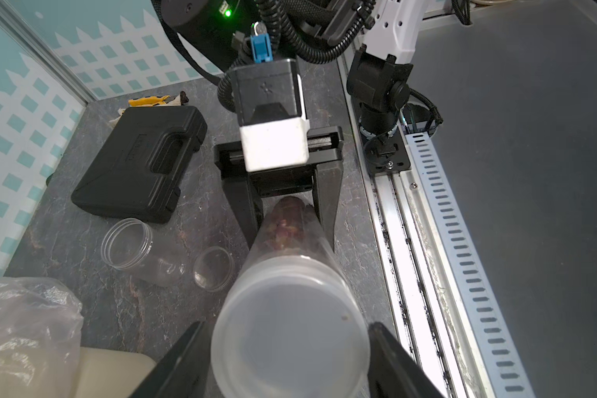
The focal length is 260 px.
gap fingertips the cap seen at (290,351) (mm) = 9
